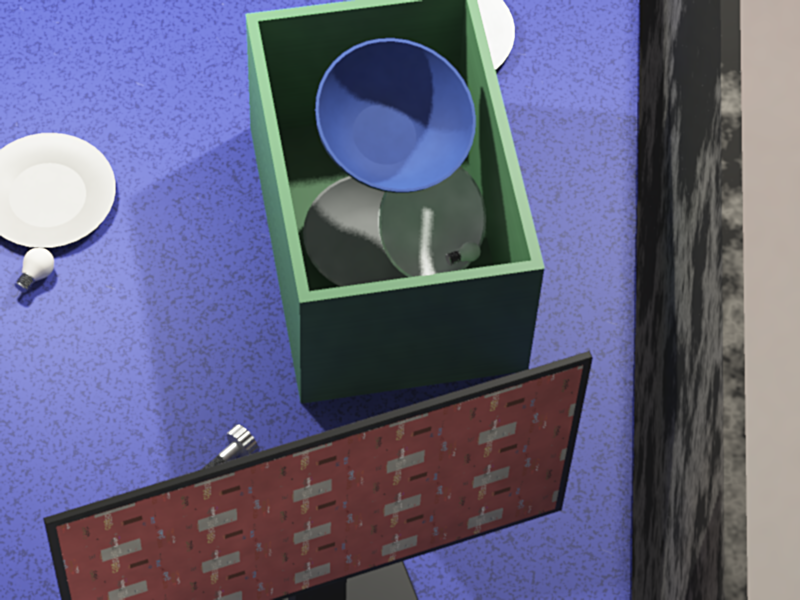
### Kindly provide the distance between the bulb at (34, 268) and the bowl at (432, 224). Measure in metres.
0.5

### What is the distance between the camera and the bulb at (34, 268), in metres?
2.7

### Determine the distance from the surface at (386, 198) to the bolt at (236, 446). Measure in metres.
0.3

